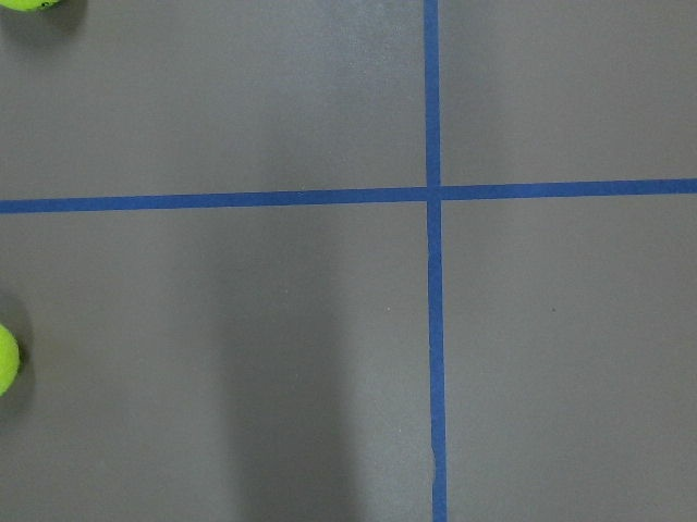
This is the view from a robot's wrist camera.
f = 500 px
### What is the depth value of the spot at [462, 404] (cm)? Leave out the unit.
36.0

### What is the depth value of the spot at [513, 475] (cm)? Leave out the unit.
35.8

### What is the depth value of the spot at [247, 302] (cm)? Leave out the unit.
37.0

### What is the depth value of the spot at [90, 127] (cm)? Leave out the unit.
37.7

### What is the depth value of the spot at [332, 49] (cm)? Leave out the unit.
36.5

